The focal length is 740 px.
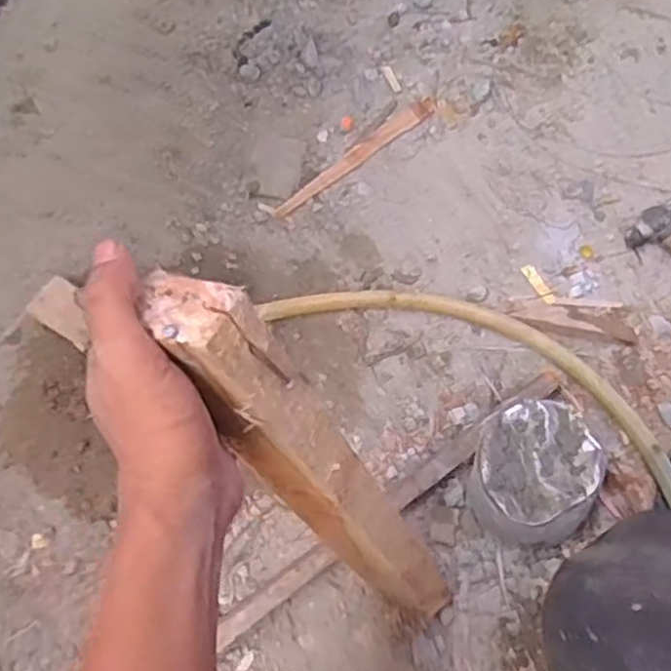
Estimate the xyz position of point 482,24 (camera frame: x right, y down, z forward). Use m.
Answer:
(0.213, -0.449, 1.078)

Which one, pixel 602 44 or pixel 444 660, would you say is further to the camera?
pixel 602 44

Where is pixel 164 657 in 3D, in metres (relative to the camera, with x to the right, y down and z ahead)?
(-0.067, 0.126, 0.287)

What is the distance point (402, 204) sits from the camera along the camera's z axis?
0.925m

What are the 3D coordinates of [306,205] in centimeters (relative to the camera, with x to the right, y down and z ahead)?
(-3.5, -16.3, 93.4)

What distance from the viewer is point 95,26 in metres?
1.145

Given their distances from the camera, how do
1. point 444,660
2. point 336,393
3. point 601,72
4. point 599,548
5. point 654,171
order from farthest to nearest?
point 601,72 > point 654,171 > point 336,393 > point 444,660 > point 599,548

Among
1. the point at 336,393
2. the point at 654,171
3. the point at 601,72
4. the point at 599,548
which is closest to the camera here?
the point at 599,548

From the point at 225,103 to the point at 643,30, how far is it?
60.3 centimetres

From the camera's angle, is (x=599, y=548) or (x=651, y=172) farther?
(x=651, y=172)

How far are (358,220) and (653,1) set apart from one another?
1.921ft

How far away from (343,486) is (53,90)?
0.868 m

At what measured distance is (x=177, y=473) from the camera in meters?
0.319

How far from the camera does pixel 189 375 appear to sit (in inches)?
13.33

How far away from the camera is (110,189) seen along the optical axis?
96.1 cm

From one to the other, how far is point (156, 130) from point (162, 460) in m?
0.784

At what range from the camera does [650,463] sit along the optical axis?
2.340ft

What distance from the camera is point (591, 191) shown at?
0.907 meters

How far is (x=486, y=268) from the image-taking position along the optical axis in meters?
0.866

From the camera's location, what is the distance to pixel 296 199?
93.8cm

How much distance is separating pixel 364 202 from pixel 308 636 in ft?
1.696

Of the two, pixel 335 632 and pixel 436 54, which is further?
pixel 436 54

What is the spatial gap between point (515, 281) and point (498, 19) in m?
0.459
